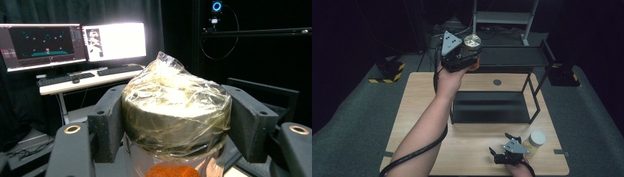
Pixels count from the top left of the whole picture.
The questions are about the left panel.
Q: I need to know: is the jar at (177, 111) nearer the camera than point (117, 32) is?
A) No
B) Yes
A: B)
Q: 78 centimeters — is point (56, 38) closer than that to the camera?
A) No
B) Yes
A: A)
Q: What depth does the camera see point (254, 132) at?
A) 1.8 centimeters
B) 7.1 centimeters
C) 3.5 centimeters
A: B)
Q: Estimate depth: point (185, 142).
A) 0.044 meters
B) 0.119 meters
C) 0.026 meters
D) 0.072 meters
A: D)
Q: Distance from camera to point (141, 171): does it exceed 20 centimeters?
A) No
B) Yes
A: A)
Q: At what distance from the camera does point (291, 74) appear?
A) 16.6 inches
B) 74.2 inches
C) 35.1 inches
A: C)
